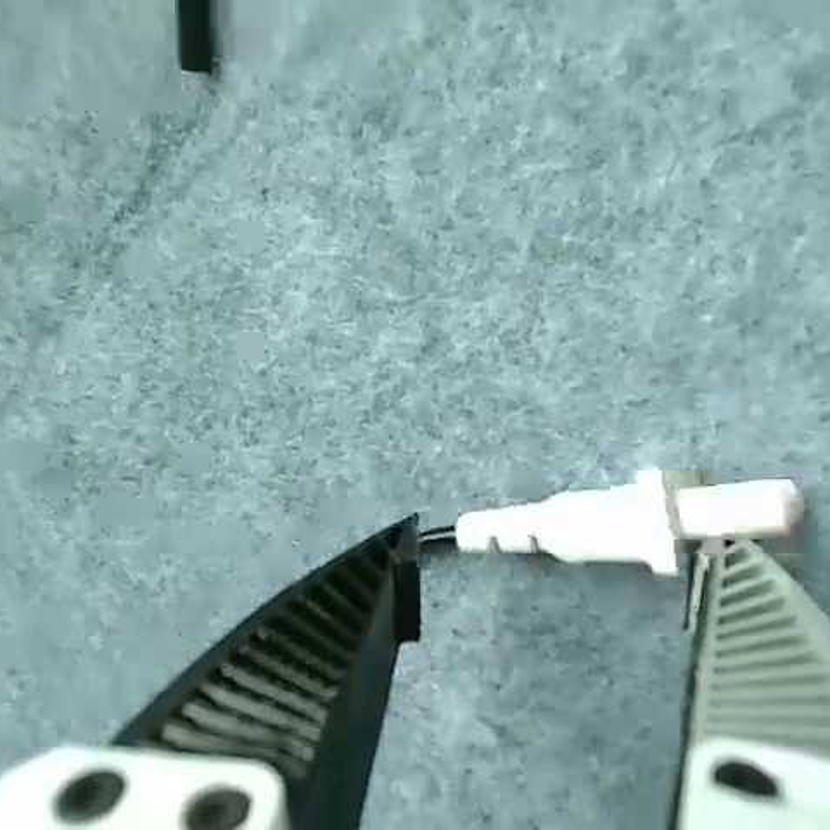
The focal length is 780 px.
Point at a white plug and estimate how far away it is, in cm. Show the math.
Location: (628, 523)
Edges: (495, 509), (791, 532)
Apparent size = √((791 - 495)² + (532 - 509)²) = 297 px
Physical size ≈ 4.0 cm
Distance = focal length × physical size / apparent size = 780 × 4.0 / 297 = 10.5 cm
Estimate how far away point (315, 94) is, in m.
0.10
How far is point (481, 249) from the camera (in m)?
0.10
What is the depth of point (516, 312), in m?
0.10
